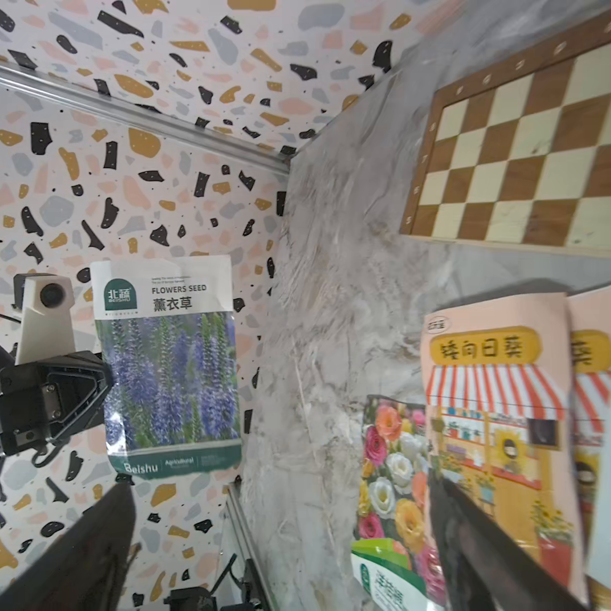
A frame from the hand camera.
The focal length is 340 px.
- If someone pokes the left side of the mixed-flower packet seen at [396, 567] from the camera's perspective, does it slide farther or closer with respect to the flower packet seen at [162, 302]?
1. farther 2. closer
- 1.
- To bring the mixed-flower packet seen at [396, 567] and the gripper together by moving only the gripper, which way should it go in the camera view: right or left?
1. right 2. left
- 1.
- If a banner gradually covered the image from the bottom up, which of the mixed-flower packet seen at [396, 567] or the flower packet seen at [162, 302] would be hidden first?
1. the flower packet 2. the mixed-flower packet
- 2.
